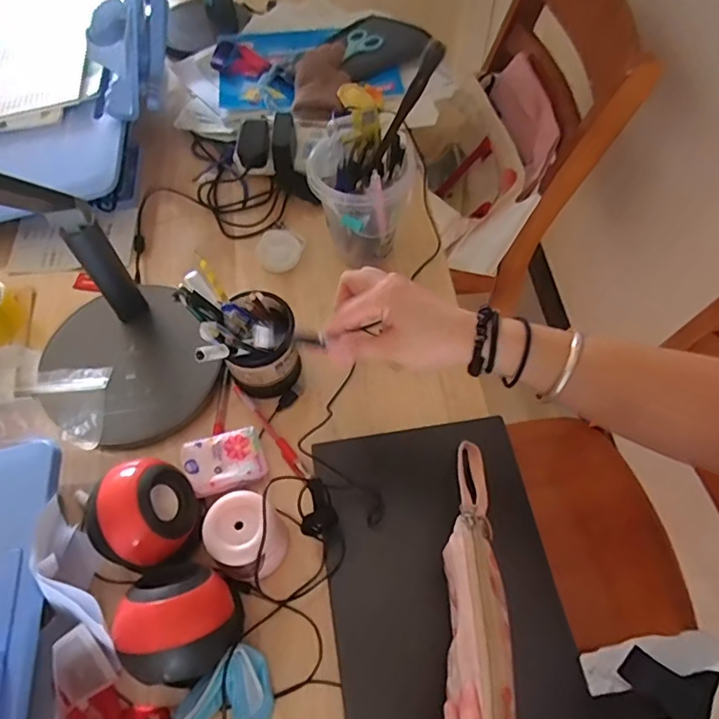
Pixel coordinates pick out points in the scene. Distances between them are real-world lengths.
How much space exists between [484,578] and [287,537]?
0.22 m

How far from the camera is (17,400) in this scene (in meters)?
0.62

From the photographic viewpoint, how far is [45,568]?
0.45 meters

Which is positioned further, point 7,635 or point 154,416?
point 154,416

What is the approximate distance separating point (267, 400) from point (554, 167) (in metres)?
0.69

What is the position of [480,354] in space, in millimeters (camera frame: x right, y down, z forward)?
(88, -4, 396)

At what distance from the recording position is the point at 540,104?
1039 mm

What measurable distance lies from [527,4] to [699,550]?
3.661 feet

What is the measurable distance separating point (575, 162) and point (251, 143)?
54.3 centimetres

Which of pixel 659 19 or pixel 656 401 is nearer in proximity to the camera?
pixel 656 401

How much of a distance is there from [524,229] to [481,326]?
2.412ft

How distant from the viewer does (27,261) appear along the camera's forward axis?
2.461 ft

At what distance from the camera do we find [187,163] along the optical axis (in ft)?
2.82

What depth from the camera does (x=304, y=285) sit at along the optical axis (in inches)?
29.42

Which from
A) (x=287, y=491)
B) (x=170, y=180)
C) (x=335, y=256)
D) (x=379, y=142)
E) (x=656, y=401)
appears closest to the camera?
(x=656, y=401)

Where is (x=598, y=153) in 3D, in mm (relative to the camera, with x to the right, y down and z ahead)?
(393, -339, 892)

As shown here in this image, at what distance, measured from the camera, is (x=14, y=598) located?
0.47 m

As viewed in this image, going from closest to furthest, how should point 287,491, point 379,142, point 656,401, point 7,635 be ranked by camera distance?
point 656,401, point 7,635, point 287,491, point 379,142

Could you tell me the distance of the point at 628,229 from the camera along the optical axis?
1.08 meters

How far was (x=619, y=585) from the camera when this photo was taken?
2.884 feet

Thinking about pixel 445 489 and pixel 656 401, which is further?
pixel 445 489

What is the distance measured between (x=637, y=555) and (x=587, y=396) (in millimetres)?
657

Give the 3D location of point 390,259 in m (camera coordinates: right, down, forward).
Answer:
(0.043, -0.138, 0.746)
